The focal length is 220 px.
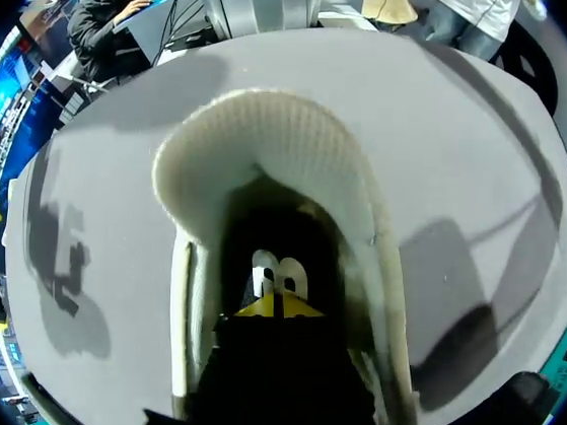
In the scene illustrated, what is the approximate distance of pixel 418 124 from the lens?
0.531 ft

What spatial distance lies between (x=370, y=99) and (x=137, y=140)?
0.779 ft

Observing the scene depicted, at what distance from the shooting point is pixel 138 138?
18.0 centimetres

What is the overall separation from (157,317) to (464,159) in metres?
0.311

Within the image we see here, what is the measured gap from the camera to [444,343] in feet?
0.374

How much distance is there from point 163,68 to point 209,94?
0.401 ft

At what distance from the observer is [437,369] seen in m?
0.108

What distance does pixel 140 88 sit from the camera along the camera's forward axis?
0.204 meters

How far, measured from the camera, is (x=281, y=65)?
0.189 metres

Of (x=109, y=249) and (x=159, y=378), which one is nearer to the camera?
(x=159, y=378)

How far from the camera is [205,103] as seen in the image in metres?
0.182

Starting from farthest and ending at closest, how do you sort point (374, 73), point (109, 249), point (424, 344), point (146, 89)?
point (146, 89)
point (374, 73)
point (109, 249)
point (424, 344)

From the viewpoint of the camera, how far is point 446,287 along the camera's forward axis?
126 mm

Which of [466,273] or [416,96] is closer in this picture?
[466,273]

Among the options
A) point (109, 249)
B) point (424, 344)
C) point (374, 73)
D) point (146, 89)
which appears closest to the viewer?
point (424, 344)

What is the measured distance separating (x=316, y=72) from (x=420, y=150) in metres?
0.126

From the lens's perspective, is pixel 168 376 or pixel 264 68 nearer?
pixel 168 376

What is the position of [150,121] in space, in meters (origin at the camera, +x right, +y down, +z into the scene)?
(-0.143, -0.099, 0.184)

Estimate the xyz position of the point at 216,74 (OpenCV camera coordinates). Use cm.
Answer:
(-7.4, -15.2, 19.3)

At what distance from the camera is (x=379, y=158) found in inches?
6.10

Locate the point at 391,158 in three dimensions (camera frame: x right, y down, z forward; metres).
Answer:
(0.086, -0.044, 0.154)

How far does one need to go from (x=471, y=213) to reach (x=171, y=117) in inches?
11.85

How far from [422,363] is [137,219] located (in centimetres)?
26.9
